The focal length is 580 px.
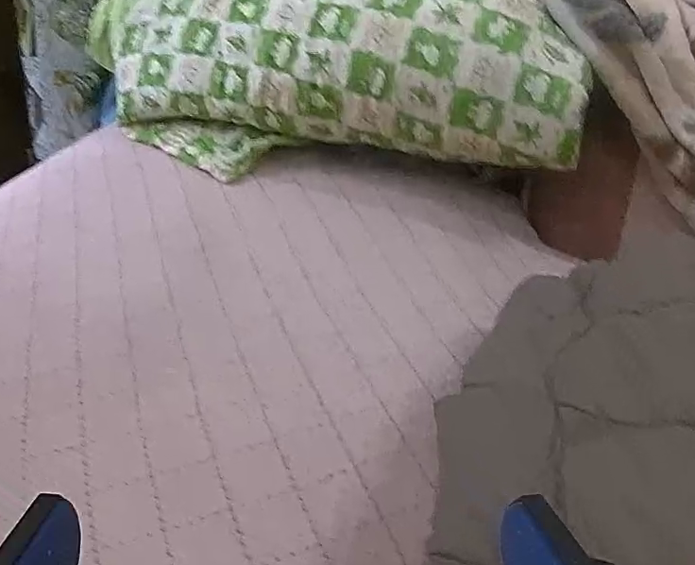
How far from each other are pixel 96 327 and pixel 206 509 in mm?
169

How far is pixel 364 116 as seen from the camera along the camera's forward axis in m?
0.520

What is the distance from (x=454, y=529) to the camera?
0.179 m

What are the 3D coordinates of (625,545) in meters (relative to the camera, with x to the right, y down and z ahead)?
(0.094, 0.084, 0.162)

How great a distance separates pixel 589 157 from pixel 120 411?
0.486 meters

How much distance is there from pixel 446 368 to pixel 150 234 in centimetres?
27.2

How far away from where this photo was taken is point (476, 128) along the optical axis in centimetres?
48.4

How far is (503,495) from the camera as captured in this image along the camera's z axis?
0.190m

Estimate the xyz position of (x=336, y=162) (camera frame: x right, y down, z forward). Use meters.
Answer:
(-0.010, -0.127, 0.603)

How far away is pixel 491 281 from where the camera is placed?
0.477m

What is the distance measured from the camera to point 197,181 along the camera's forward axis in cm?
55.3

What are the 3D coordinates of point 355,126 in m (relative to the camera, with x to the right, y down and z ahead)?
(0.009, -0.147, 0.533)

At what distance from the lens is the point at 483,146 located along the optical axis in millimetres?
500

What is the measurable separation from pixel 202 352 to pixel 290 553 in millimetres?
155

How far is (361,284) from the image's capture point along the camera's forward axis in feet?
1.453

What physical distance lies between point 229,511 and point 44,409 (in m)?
0.132

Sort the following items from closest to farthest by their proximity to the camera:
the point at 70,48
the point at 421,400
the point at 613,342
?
the point at 613,342 < the point at 421,400 < the point at 70,48

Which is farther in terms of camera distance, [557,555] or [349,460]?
[349,460]

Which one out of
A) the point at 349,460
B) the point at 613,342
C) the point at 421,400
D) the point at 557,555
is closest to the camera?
the point at 557,555

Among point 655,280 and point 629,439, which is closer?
point 629,439

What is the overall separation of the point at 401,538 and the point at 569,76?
383 mm

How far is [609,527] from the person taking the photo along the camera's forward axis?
170 mm
